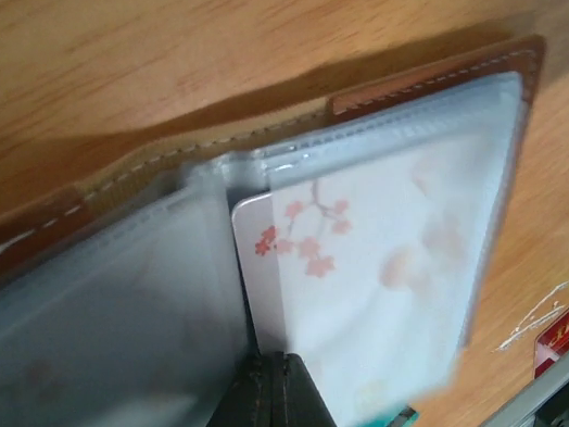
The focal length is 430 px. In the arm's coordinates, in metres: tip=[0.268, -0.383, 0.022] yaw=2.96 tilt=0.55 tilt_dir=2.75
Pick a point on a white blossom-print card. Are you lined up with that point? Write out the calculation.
White blossom-print card: at (361, 255)
Where the gripper would land: (252, 348)
Error right in the picture: about 0.019 m
Error up in the picture: about 0.028 m
Picture right, in the arm's axes = (cos(yaw), sin(yaw)) = (cos(2.96), sin(2.96)) = (-0.984, 0.181)
Picture up, in the arm's axes = (-sin(yaw), cos(yaw)) = (-0.181, -0.984)
Move = error right * picture right + error up * picture up = 0.019 * (-0.984, 0.181) + 0.028 * (-0.181, -0.984) = (-0.024, -0.024) m
Target = tip + move = (0.268, -0.383) + (-0.024, -0.024) = (0.244, -0.407) m
Distance to move = sqrt((-0.024)^2 + (-0.024)^2) = 0.034 m
Lined up (within 0.02 m)? 0.034 >= 0.02, so no
